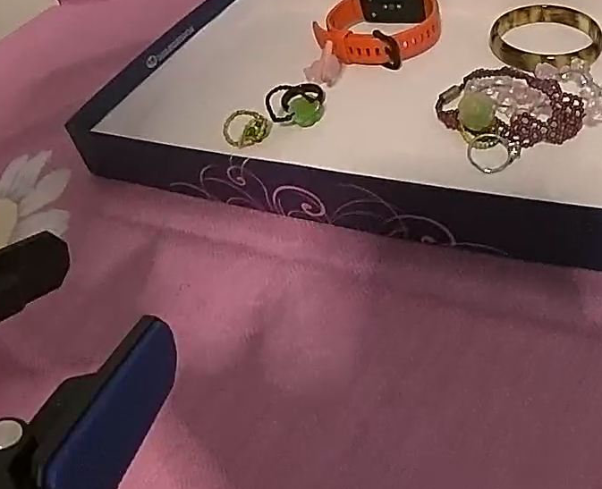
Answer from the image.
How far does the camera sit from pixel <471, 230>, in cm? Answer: 17.8 cm
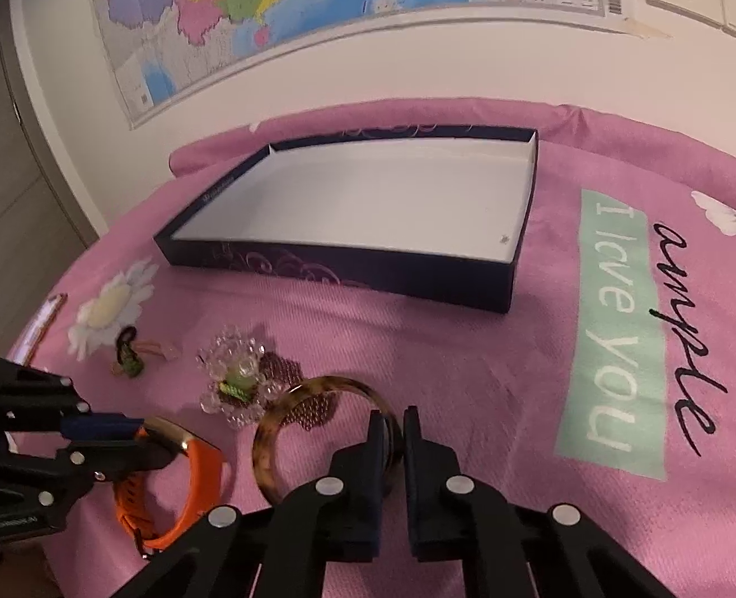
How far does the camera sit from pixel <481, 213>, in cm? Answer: 21.9 cm
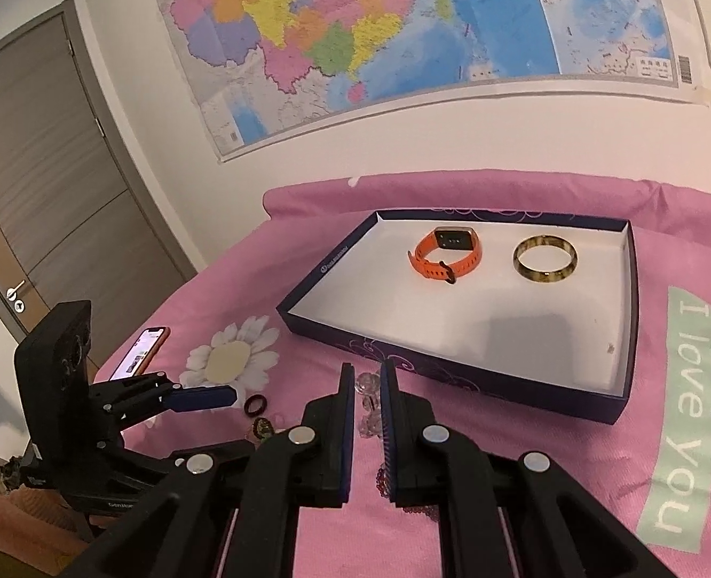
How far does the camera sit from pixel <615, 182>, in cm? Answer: 25.6 cm
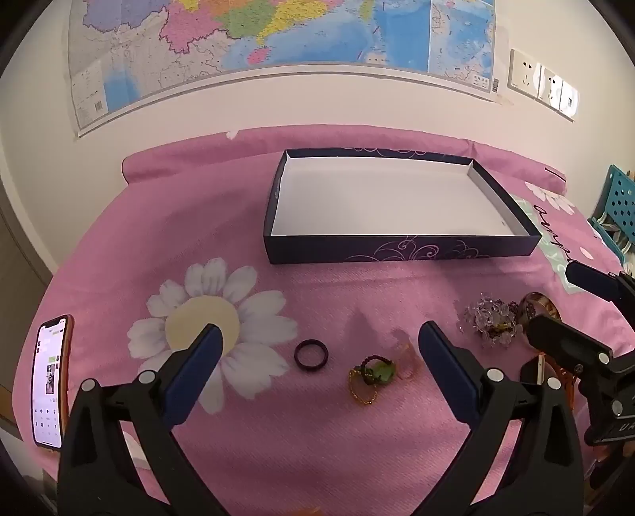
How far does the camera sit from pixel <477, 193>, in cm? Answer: 29.7 cm
